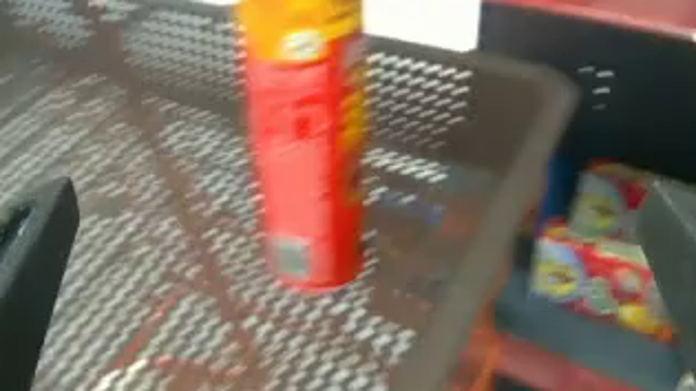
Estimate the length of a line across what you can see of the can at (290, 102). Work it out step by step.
Physical size: about 5.6 cm
Opposite edges: (246, 100), (363, 107)
Size in the image = sqrt((363 - 246)^2 + (107 - 100)^2) = 117 px
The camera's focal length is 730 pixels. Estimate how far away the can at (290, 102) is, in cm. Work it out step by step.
Distance from the camera = focal length * physical size / size in the image = 730 * 5.6 / 117 = 34.9 cm
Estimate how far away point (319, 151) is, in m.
0.353
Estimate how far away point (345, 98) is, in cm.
33.7
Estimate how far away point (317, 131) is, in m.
0.344
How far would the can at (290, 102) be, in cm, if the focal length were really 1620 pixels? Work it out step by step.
Distance from the camera = focal length * physical size / size in the image = 1620 * 5.6 / 117 = 77.5 cm
